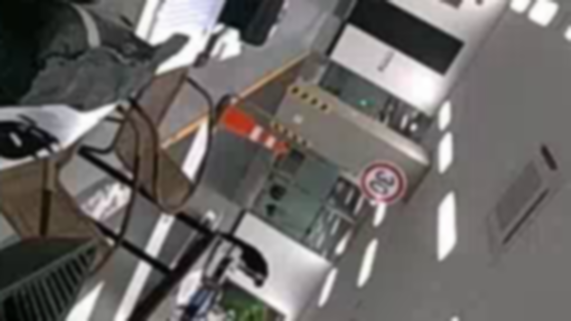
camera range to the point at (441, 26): 8.46 m
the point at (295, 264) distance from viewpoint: 9.30 m
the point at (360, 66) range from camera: 8.89 m
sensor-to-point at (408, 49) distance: 8.68 m
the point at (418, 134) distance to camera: 9.18 m
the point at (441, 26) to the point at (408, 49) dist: 0.66 m
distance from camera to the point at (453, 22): 8.39 m
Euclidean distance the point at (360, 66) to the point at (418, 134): 1.63 m
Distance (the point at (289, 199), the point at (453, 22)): 4.16 m
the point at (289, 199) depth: 9.18 m
